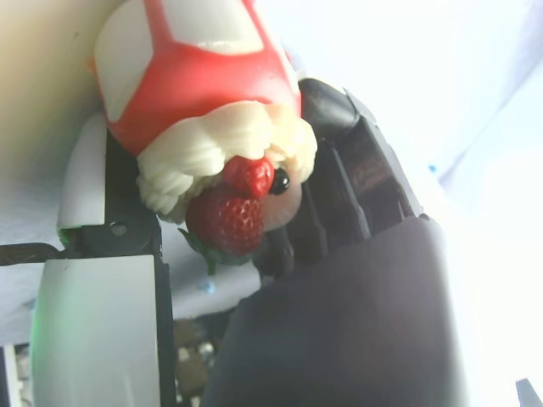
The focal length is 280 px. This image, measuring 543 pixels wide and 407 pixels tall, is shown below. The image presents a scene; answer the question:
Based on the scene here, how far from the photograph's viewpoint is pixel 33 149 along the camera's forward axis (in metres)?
0.11

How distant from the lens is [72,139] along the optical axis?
109mm

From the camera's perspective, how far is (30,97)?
8.9cm

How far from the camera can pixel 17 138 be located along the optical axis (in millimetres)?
99

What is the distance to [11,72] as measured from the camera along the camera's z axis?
0.08m

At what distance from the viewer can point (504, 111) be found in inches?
10.81

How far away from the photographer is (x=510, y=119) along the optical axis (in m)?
0.27

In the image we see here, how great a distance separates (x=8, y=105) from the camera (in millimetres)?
88

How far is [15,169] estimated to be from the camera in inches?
4.35

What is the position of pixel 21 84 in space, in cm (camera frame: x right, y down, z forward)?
(-8.4, -4.1, 8.4)
